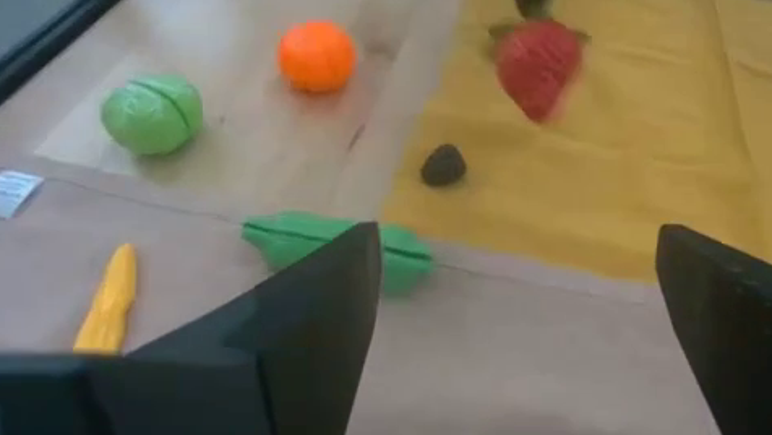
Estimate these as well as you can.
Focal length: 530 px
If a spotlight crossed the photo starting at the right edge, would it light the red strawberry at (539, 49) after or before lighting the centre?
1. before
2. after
1
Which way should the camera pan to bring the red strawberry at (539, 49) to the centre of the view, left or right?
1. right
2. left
1
